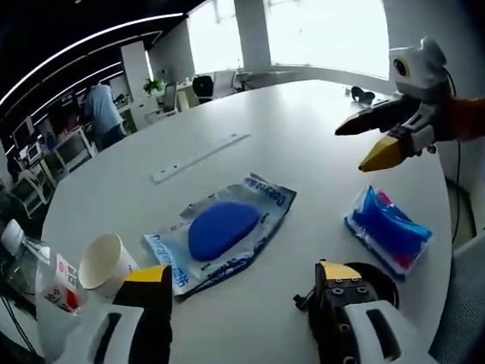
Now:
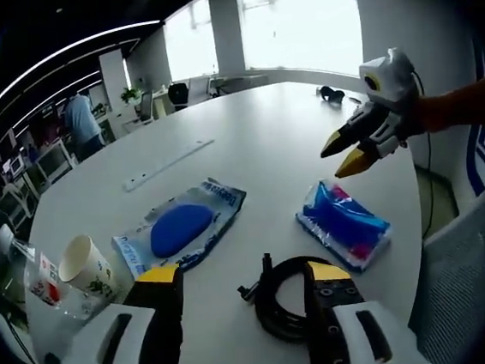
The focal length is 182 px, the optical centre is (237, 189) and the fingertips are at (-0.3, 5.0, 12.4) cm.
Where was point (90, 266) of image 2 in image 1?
[120, 272]
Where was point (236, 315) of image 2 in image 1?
[287, 323]
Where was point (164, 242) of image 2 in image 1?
[204, 243]
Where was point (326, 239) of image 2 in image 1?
[373, 246]
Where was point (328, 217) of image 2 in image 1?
[376, 223]
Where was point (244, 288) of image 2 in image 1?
[300, 297]
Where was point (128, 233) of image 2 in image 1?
[161, 230]
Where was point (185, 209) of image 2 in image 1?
[228, 207]
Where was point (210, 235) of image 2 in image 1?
[259, 237]
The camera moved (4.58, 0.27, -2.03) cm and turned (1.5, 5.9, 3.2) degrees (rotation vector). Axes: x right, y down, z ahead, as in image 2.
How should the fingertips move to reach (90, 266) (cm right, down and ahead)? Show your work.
Same point in image 1: (120, 272)
Lens distortion: too large to triangulate
Depth ≈ 14.9 cm
Right of the camera ≈ -17.5 cm
Down from the camera ≈ 9.1 cm
From the fingertips = (right, down, depth) − fingertips = (-17.5, 9.1, 14.9) − (-0.3, 5.0, 12.4) = (-17.2, 4.1, 2.5) cm
If I closed now, would that point be between the fingertips? no
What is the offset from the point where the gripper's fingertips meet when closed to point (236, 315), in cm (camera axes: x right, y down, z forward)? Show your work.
Same point in image 1: (287, 323)
Lens distortion: too large to triangulate
Depth ≈ 16.7 cm
Right of the camera ≈ 0.0 cm
Down from the camera ≈ 13.9 cm
From the fingertips = (right, down, depth) − fingertips = (0.0, 13.9, 16.7) − (-0.3, 5.0, 12.4) = (0.3, 8.9, 4.3) cm
If I closed now, would that point be between the fingertips? no
